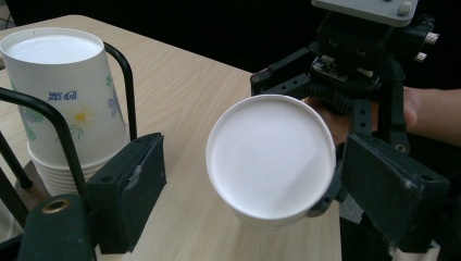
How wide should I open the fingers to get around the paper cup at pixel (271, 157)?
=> 2.0 inches
